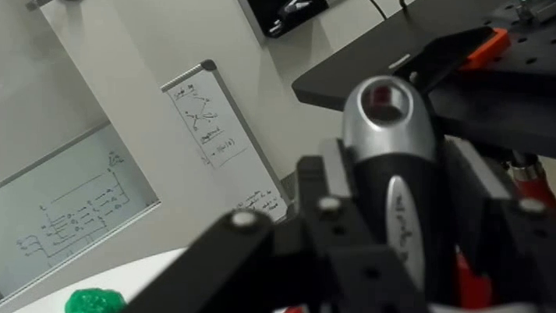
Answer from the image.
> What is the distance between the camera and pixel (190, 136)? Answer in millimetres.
1638 millimetres
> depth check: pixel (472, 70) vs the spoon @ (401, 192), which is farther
pixel (472, 70)
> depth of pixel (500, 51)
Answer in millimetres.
382 millimetres
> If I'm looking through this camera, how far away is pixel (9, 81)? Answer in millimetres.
1547 millimetres
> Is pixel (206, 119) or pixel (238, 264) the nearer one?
pixel (238, 264)
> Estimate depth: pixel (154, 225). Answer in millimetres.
1683 millimetres
